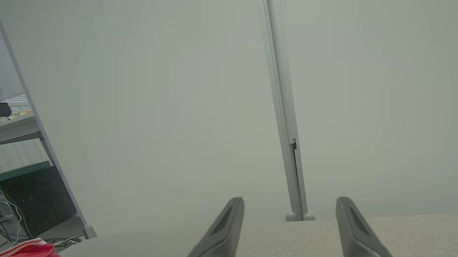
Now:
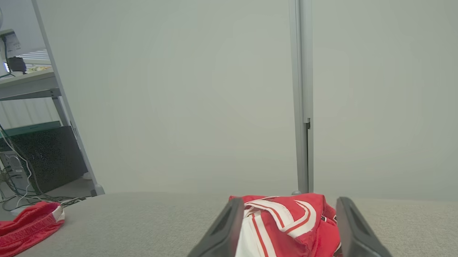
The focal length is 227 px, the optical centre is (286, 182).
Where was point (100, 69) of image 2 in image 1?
[80, 109]
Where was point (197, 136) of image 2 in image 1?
[183, 167]
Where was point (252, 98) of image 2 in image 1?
[235, 125]
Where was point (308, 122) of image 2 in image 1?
[294, 142]
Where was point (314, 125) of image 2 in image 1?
[300, 145]
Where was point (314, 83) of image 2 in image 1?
[296, 105]
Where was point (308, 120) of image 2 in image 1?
[293, 141]
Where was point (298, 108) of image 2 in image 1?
[283, 130]
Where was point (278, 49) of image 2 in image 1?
[256, 75]
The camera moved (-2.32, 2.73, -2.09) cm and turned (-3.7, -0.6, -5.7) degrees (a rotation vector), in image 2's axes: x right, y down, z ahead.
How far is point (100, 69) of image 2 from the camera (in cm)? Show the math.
Same point in image 1: (80, 109)
Lens distortion: too large to triangulate
Depth by eye ≈ 83.3 cm
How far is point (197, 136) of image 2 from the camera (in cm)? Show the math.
Same point in image 1: (183, 167)
Lens distortion: small
With the camera's turn undone = (183, 167) rotated by (3.7, 0.6, 5.7) degrees = (188, 142)
Shift in x = 188 − 197 = -9 px, too small to triangulate
Depth by eye ≈ 84.3 cm
